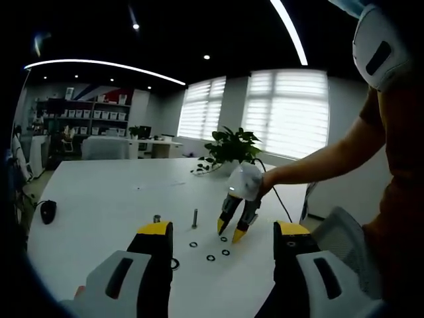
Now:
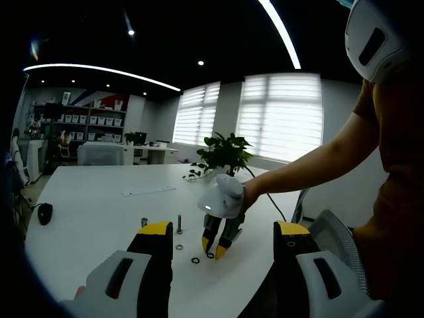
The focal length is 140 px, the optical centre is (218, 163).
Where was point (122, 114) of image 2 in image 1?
[127, 108]
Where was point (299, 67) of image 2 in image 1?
[306, 63]
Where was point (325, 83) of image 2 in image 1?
[331, 81]
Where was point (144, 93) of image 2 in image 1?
[149, 87]
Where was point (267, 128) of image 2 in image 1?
[273, 123]
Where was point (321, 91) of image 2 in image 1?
[327, 88]
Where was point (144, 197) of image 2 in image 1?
[153, 191]
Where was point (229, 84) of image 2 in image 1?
[235, 79]
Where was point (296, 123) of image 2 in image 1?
[302, 119]
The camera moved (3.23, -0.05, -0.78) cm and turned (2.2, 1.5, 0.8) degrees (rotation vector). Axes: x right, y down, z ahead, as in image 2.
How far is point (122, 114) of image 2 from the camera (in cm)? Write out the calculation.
Same point in image 1: (127, 108)
Lens distortion: too large to triangulate
Estimated depth: about 281.8 cm
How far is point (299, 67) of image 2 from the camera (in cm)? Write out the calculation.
Same point in image 1: (306, 63)
Lens distortion: too large to triangulate
Estimated depth: about 142.6 cm
